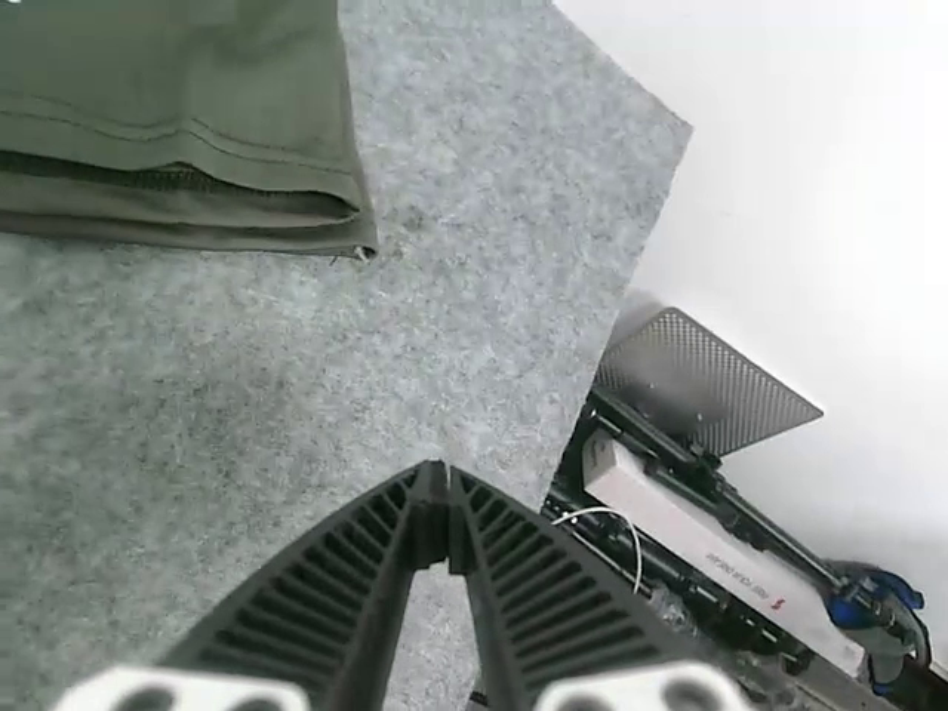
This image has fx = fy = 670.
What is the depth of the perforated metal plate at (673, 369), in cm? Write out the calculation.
Actual size ≈ 18.5 cm
Edge pixels: (626, 338), (767, 437)
Apparent size = √((767 − 626)² + (437 − 338)²) = 172 px
Depth = focal length × actual size / apparent size = 670 × 18.5 / 172 = 72.1 cm
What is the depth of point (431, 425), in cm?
22.6
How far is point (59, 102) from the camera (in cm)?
18.4
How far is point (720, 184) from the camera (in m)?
0.507
